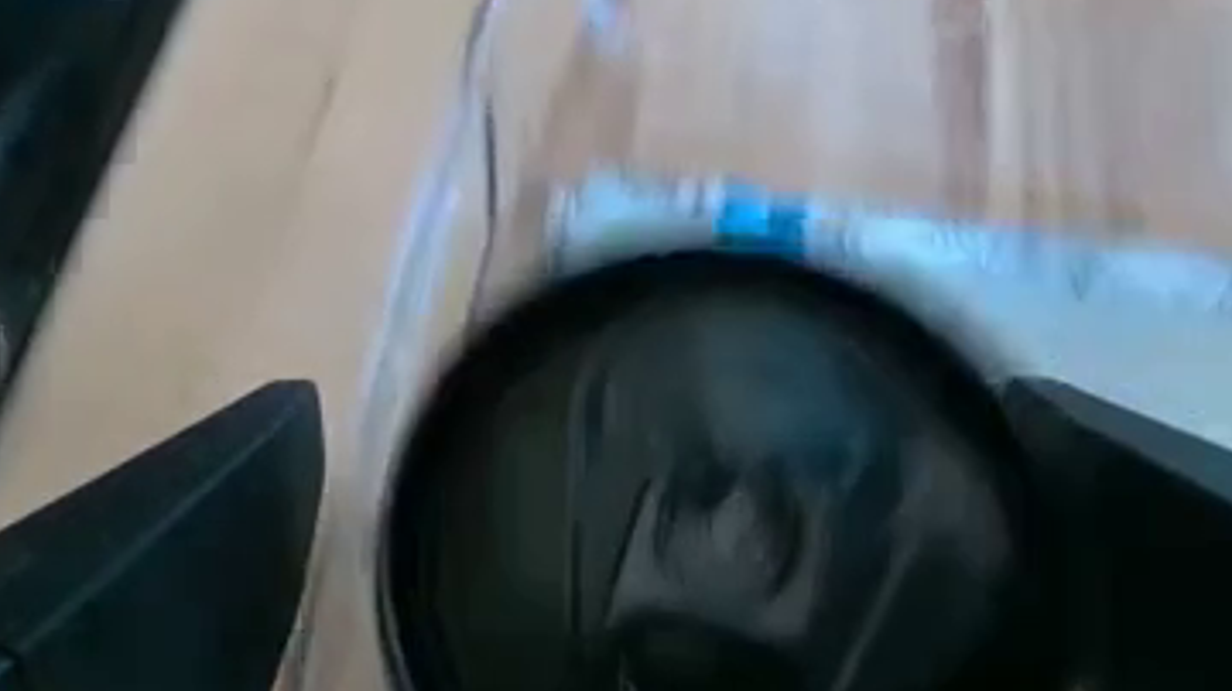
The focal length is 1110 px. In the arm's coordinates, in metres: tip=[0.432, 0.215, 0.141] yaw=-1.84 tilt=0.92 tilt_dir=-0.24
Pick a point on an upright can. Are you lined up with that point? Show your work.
Upright can: at (716, 538)
Where the gripper would land if lowered vertically: (676, 422)
Offset right in the picture ~ 0.002 m
Offset up in the picture ~ -0.015 m
Picture right, in the arm's axes = (cos(yaw), sin(yaw)) = (cos(-1.84), sin(-1.84)) = (-0.266, -0.964)
Picture up, in the arm's axes = (-sin(yaw), cos(yaw)) = (0.964, -0.266)
Move = offset right * picture right + offset up * picture up = 0.002 * (-0.266, -0.964) + (-0.015) * (0.964, -0.266) = (-0.015, 0.002) m
New position = tip + move = (0.432, 0.215) + (-0.015, 0.002) = (0.417, 0.217) m
Distance to move = sqrt((-0.015)**2 + 0.002**2) = 0.015 m
Lined up (within 0.02 m)? 0.015 < 0.02, so yes
